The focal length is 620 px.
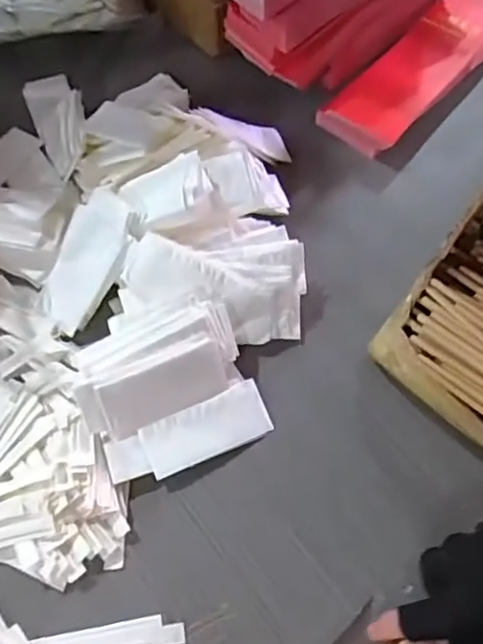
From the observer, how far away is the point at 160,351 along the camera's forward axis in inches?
18.38

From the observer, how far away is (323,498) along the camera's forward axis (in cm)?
46.1

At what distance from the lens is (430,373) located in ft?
1.508

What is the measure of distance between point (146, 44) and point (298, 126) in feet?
0.706

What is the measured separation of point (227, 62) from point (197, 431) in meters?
0.436

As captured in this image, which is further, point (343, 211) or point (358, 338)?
point (343, 211)

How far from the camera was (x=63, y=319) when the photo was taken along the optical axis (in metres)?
0.529

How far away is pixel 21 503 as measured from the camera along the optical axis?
0.437 metres

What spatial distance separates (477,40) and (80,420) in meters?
0.571

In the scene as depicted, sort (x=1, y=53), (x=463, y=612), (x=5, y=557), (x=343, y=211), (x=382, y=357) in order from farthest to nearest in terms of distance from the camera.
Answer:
(x=1, y=53) → (x=343, y=211) → (x=382, y=357) → (x=5, y=557) → (x=463, y=612)

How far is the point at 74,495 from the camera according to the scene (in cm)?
44.3

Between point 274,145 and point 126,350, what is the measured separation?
281mm

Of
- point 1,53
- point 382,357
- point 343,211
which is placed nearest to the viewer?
point 382,357

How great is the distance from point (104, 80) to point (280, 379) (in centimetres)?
40.7

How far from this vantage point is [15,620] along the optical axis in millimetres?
425

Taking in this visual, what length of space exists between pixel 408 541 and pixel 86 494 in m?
0.233

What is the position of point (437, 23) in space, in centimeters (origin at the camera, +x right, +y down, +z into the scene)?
(21.3, -32.4, 67.3)

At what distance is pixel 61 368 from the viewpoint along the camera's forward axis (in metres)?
0.499

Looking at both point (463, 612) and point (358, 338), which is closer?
point (463, 612)

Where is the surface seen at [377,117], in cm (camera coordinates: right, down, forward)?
(13.7, -20.6, 62.6)

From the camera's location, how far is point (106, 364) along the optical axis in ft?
1.517

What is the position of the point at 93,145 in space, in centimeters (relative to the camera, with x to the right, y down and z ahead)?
(-14.0, -16.8, 59.4)

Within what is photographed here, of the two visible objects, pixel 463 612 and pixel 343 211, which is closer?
pixel 463 612
